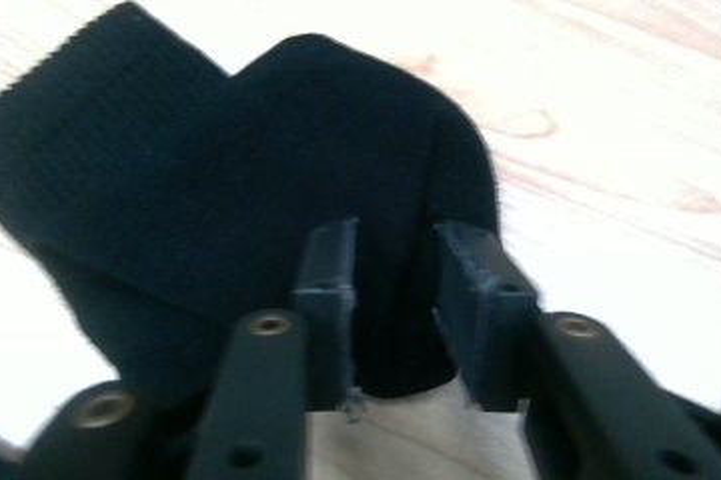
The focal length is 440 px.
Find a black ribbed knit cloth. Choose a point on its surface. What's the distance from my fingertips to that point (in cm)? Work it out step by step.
Where the fingertips would meet: pixel (387, 273), depth ≈ 11.2 cm
Black ribbed knit cloth: pixel (161, 173), depth ≈ 10.3 cm
Ahead = object depth - fingertip depth = 10.3 - 11.2 = -0.9 cm
Right of the fingertips ≈ -5.4 cm
Down from the fingertips ≈ -2.4 cm
Straight-line distance = √(ahead² + right² + down²) = √((-0.9)² + (-5.4)² + (-2.4)²) = 6.0 cm
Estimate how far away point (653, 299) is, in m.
0.114
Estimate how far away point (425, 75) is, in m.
0.137
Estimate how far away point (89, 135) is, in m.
0.109
